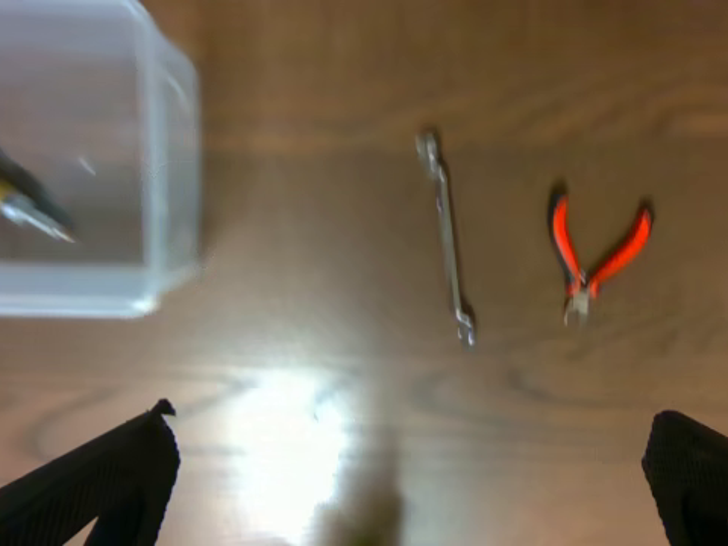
The distance between the camera and pixel 652,258 comes out to 380mm.
The 3D distance between pixel 592,176 and pixel 25,210 comes to 441mm.
As far as I can tell, pixel 527,232 is 383mm from the camera.
In camera coordinates, pixel 592,176 has a depth of 373mm.
